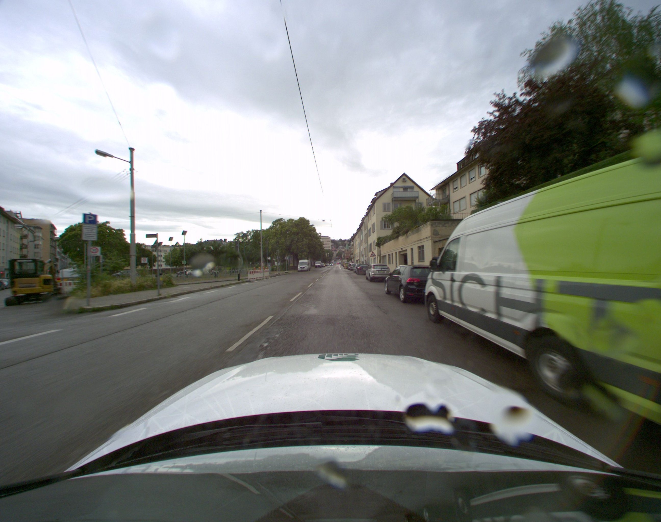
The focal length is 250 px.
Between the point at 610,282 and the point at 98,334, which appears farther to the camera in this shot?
the point at 98,334

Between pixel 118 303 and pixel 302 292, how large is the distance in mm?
7708

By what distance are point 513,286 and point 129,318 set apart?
971 cm

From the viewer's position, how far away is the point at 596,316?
231 cm

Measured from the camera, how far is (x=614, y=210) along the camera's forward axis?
2273 mm

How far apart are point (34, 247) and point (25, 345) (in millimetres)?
112868

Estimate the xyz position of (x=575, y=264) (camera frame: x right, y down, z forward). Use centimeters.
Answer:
(252, 5, 258)

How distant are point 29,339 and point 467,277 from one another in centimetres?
963

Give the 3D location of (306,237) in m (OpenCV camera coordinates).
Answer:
(-6.65, -4.97, 57.34)

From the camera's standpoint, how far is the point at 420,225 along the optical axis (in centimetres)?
2164

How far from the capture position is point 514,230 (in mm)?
3540

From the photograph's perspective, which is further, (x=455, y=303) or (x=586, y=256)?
(x=455, y=303)

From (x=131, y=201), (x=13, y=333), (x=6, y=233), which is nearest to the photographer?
(x=13, y=333)

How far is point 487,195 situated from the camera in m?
13.1

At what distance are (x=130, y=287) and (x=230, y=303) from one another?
11540 mm

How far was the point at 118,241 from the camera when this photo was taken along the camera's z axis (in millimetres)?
69866

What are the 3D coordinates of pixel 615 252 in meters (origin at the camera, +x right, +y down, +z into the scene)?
(2.52, -0.06, 2.23)

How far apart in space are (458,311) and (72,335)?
8770 mm

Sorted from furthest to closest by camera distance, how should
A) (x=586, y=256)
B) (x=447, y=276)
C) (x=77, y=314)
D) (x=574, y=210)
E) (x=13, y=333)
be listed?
(x=77, y=314) → (x=13, y=333) → (x=447, y=276) → (x=574, y=210) → (x=586, y=256)

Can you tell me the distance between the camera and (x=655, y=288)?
75.8 inches

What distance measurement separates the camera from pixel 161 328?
623 cm

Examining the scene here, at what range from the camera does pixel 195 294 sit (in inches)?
535

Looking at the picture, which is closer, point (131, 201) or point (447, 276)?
point (447, 276)
